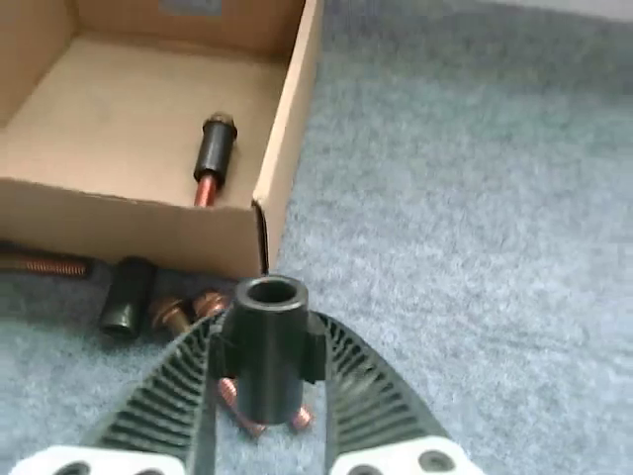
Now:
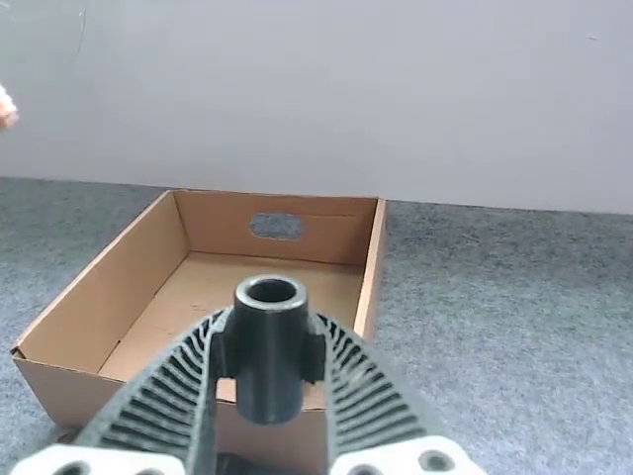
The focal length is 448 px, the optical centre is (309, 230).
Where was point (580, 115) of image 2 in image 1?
out of view
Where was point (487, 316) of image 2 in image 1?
[425, 121]
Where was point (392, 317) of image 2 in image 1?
[324, 118]
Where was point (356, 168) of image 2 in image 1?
out of view
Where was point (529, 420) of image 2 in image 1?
[451, 225]
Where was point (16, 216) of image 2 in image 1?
out of view
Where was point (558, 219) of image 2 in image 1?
[518, 14]
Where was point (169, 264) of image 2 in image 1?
[54, 42]
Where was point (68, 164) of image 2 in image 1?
out of view
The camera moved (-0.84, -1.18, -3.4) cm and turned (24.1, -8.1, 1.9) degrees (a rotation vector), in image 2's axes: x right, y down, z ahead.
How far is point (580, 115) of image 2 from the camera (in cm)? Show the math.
Match in image 1: out of view, so can't triangulate
Depth ≈ 37.4 cm
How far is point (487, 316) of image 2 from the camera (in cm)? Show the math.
Match in image 1: (425, 121)
Lens distortion: small
Without the rotation = (425, 121) rotated by (-24.1, 8.1, -1.9) degrees = (494, 307)
Shift in y = 307 − 316 = -9 px, too small to triangulate
Depth ≈ 32.3 cm
